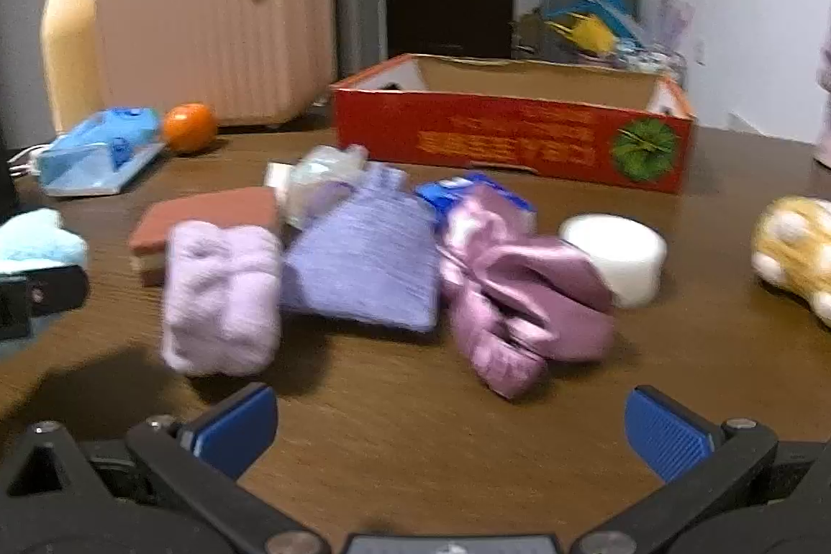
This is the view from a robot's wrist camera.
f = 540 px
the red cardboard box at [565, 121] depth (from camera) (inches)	17
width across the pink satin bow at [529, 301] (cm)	7
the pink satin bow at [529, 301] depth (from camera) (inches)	9
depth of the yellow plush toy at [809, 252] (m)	0.27
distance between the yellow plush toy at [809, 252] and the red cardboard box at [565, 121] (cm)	23
